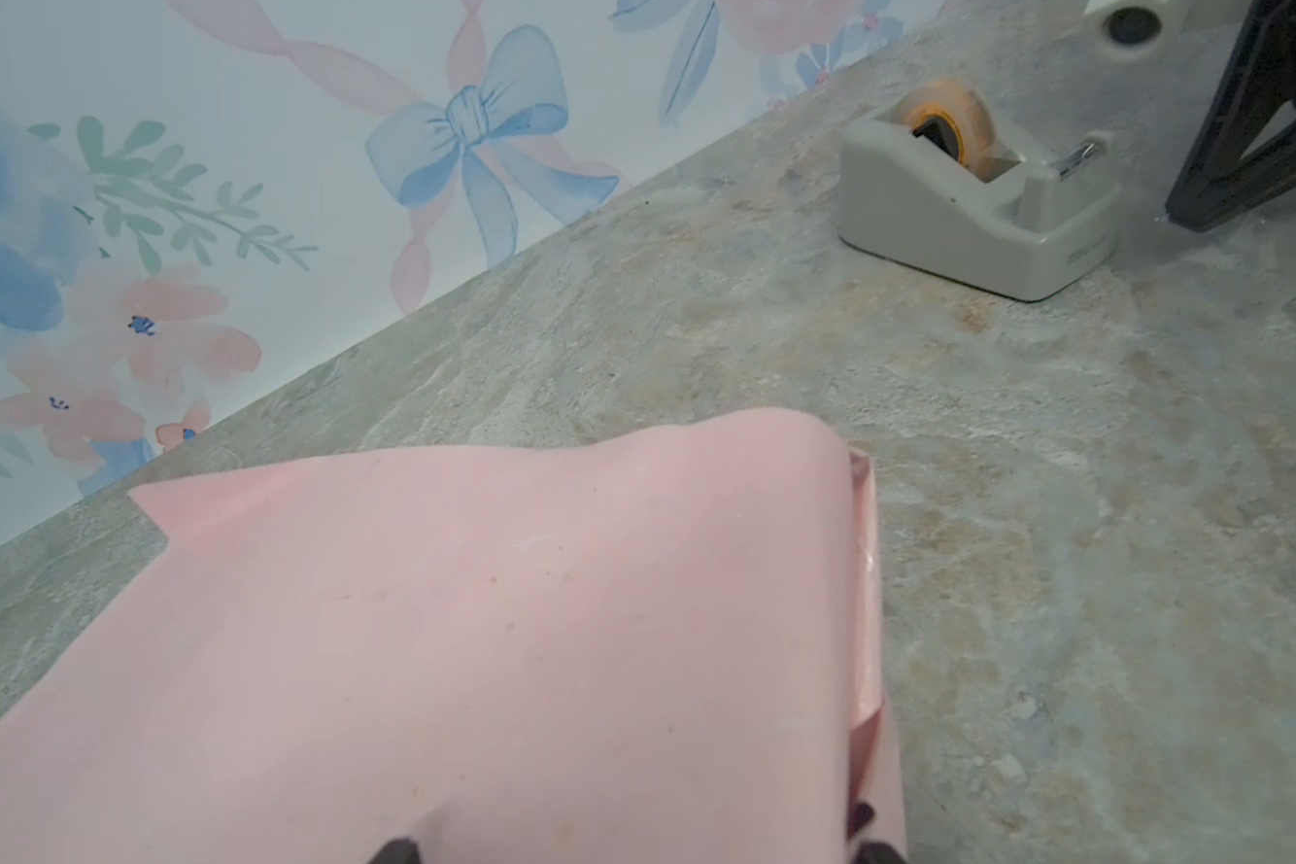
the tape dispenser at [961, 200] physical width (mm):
72
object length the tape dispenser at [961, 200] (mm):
122
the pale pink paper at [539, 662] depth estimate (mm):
117
